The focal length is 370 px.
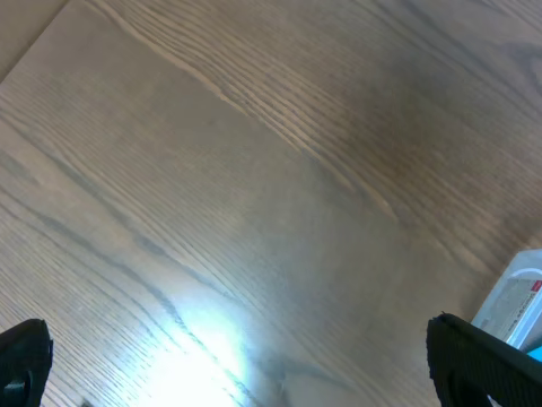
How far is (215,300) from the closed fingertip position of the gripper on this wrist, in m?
0.341

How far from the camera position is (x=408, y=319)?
1.363 ft

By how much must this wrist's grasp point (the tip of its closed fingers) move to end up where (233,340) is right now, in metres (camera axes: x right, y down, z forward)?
(-0.037, 0.123, 0.320)

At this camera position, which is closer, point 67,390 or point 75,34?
point 67,390

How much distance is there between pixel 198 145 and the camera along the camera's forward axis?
44.7cm

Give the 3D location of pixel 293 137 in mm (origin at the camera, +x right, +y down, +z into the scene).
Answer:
(26, -80, 446)

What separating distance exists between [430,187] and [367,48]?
0.187 m

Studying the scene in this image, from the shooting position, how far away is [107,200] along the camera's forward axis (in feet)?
1.443

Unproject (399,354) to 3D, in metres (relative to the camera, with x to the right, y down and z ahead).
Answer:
(0.141, 0.166, 0.411)

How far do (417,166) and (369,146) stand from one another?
59 mm

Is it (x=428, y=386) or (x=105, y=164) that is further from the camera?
(x=105, y=164)

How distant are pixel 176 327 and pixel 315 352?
0.161 metres

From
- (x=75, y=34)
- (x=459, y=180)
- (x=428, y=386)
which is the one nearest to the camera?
(x=428, y=386)

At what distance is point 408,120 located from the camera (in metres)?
0.447

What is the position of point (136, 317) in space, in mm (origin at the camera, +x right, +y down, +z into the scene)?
(-159, 133, 421)

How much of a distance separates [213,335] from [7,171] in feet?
1.098

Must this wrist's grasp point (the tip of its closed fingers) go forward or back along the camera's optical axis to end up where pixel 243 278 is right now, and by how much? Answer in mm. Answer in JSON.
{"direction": "forward", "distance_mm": 330}

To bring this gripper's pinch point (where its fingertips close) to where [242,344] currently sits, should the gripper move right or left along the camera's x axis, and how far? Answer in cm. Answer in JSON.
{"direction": "left", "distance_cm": 2.7}

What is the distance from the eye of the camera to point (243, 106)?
1.487ft

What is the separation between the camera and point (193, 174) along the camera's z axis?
17.42 inches

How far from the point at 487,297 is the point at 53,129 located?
0.557 m

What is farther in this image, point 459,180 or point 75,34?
point 75,34

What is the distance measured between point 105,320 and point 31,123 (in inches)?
10.63

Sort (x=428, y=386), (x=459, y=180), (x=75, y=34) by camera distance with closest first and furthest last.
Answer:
(x=428, y=386) → (x=459, y=180) → (x=75, y=34)

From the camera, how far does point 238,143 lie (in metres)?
0.447

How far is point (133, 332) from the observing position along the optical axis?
16.47 inches

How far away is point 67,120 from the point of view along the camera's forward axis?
1.493 ft
